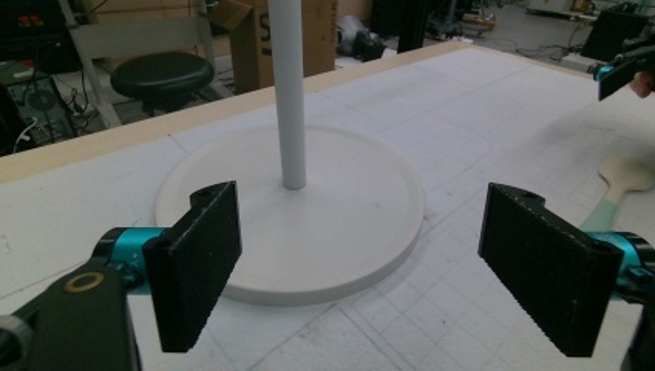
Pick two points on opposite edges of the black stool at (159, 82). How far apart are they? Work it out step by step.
Physical size: about 28.7 cm
Endpoints: (117, 91), (213, 72)
Size in pixels = sqrt((213 - 117)^2 + (91 - 72)^2) = 98 px
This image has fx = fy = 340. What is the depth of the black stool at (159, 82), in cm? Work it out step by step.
Distance from the camera = focal length * physical size / size in pixels = 340 * 28.7 / 98 = 99.6 cm
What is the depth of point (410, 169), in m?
0.30
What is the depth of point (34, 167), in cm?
30.2
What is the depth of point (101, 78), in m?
1.69
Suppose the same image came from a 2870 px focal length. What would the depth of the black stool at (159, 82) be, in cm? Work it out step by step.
Distance from the camera = focal length * physical size / size in pixels = 2870 * 28.7 / 98 = 840.5 cm
